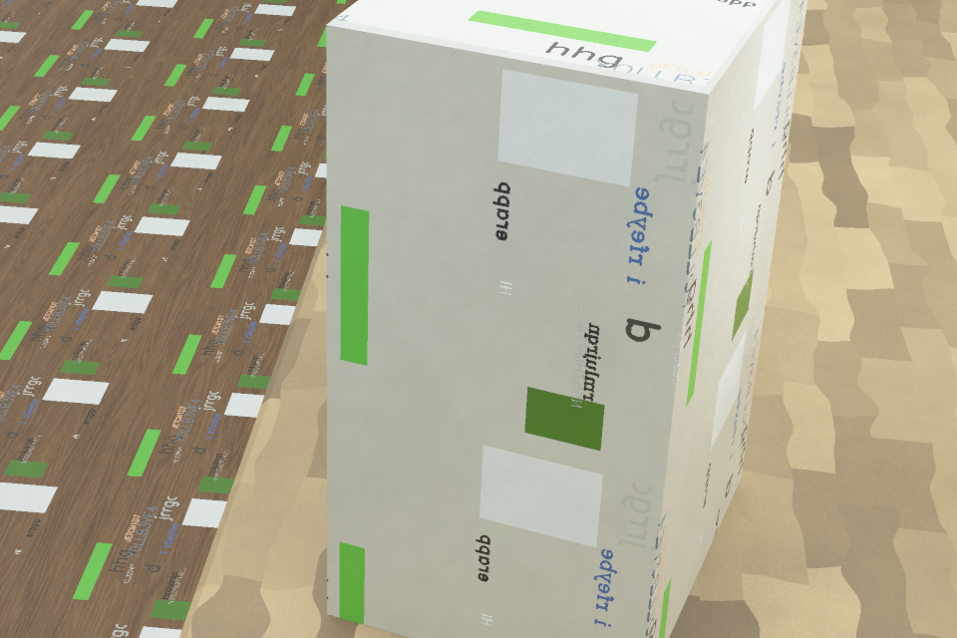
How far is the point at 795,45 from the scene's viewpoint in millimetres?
338

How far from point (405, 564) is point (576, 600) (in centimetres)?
3.4

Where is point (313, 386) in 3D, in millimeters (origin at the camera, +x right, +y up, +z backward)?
(-39, -16, -423)

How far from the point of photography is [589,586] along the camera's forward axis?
0.324m

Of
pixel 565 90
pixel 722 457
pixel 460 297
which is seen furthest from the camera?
pixel 722 457

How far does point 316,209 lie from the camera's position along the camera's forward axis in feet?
8.544

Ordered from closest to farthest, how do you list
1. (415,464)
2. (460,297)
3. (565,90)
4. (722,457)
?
(565,90) < (460,297) < (415,464) < (722,457)

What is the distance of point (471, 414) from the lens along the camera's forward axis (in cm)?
31.5

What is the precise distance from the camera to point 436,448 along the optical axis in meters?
0.322

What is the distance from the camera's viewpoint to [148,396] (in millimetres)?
2159

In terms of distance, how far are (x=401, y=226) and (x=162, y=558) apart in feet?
5.383

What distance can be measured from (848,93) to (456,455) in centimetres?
31.4

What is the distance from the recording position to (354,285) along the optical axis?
31.2 centimetres

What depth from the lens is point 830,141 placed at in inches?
21.95

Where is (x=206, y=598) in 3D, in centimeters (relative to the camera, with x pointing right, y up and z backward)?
(-5.3, -5.5, -35.4)

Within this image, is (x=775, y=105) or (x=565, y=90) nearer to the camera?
(x=565, y=90)

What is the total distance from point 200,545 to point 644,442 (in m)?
1.653

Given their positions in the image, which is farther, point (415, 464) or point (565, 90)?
point (415, 464)

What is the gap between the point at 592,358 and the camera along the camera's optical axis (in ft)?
0.987

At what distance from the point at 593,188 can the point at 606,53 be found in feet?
0.070

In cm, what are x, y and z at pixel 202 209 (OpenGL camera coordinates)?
(-39.6, 15.7, -258.9)

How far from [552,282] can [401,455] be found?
4.9 cm
